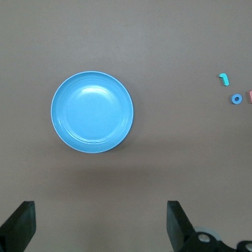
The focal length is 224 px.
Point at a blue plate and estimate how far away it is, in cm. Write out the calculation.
Position in the image: (92, 112)
Endpoints: (51, 112), (133, 112)
Span in the image = 133 - 51 = 82 px
Actual span: about 19.9 cm
Depth = focal length * actual span / span in the image = 224 * 19.9 / 82 = 54.4 cm
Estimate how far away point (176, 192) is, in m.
0.588
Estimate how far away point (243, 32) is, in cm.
53.3
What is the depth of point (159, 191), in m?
0.587
